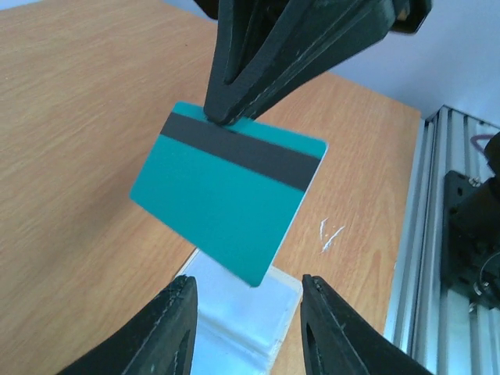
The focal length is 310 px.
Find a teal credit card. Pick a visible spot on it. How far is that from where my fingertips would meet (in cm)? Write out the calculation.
Where the fingertips would meet: pixel (249, 293), depth: about 9.5 cm
Teal credit card: pixel (228, 187), depth: about 11.5 cm
Ahead = object depth - fingertip depth = 11.5 - 9.5 = 2.0 cm
Right of the fingertips: about -0.8 cm
Down from the fingertips: about -3.3 cm
Distance = sqrt(ahead^2 + right^2 + down^2) = sqrt(2.0^2 + (-0.8)^2 + (-3.3)^2) = 3.9 cm
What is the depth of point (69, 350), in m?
0.216
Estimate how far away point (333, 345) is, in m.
0.067
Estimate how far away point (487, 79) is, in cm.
52.6
